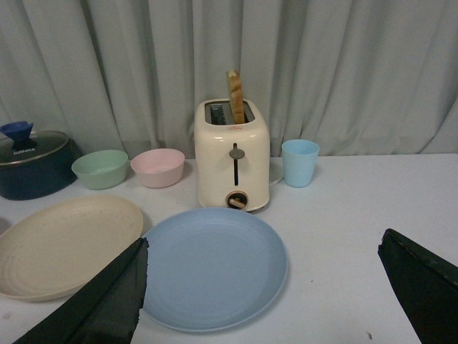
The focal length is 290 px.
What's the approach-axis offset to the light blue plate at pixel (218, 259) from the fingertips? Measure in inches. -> about 9.1 inches
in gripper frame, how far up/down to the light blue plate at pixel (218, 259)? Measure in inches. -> 10.0 inches down
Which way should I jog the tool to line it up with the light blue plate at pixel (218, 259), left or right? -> left
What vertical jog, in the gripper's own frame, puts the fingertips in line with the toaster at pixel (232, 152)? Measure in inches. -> 4.8 inches down
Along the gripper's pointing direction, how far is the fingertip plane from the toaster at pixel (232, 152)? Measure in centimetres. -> about 32.7 centimetres
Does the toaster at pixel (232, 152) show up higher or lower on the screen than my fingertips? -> higher
